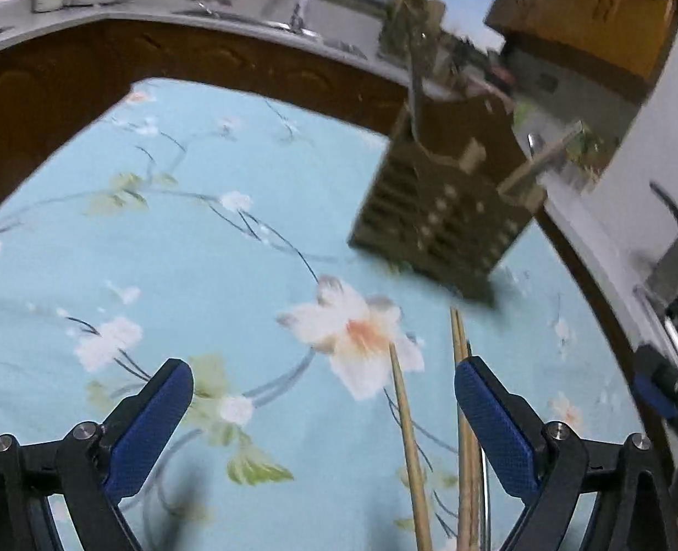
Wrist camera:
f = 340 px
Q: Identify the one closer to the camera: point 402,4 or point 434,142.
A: point 434,142
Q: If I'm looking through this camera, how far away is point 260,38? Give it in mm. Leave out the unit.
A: 976
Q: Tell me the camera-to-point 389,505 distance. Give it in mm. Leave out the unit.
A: 164
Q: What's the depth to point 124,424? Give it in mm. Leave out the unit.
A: 67
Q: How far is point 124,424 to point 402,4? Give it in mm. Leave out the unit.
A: 1703
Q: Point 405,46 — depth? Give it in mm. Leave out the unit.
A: 1307
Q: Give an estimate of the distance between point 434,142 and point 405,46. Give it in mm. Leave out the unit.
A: 1397
